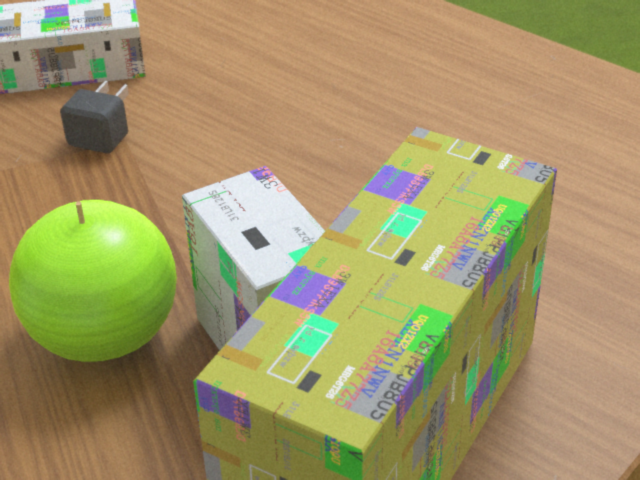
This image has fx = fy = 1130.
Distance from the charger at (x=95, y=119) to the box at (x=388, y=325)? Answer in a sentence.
distance from the box at (x=388, y=325) to the charger at (x=95, y=119) is roughly 29.0 cm

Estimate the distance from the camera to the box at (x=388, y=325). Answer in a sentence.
The box at (x=388, y=325) lies at roughly 38.1 cm from the camera.

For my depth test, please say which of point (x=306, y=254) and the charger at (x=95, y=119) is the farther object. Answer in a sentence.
Depth comparison of point (x=306, y=254) and the charger at (x=95, y=119): the farther is the charger at (x=95, y=119).

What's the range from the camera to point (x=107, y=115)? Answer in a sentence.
The distance from the camera to point (x=107, y=115) is 61.5 cm.

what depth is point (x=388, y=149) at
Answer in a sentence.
Measured from the camera, point (x=388, y=149) is 62.9 cm away.

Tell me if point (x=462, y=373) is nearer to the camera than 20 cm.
no

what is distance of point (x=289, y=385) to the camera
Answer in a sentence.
From the lens, point (x=289, y=385) is about 36.1 cm away.

